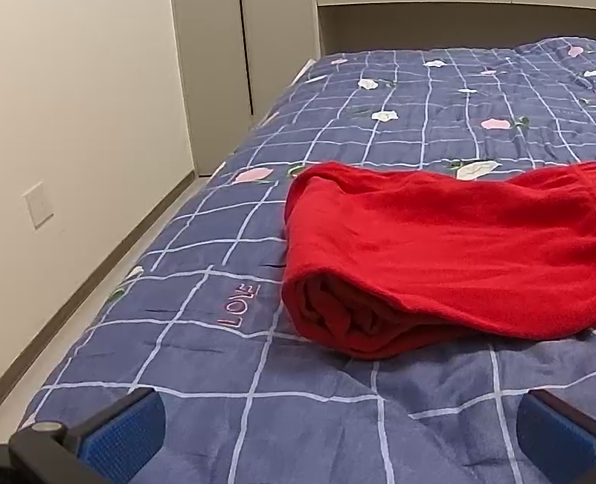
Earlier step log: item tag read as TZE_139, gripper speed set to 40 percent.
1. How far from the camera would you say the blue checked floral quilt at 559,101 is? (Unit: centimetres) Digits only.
83.5
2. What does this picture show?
A rolled or folded red cloth lies on a bed with a patterned cover, next to a pale wall, with the gripper's two fingers at the bottom of the view.
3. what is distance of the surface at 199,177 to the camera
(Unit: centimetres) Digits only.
217.8
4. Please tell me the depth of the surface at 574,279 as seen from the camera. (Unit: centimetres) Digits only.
31.2
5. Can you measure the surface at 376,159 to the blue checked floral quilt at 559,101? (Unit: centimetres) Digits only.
43.2
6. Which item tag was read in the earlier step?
TZE_139
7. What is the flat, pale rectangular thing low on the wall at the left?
A wall plate, like an outlet cover
